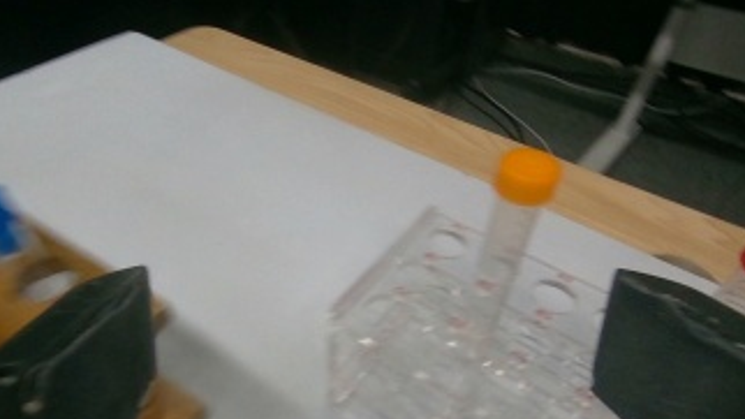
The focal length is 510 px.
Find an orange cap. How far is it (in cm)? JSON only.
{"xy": [530, 174], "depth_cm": 16.8}
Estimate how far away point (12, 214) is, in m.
0.161
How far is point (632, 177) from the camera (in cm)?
138.2
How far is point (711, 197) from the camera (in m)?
1.321
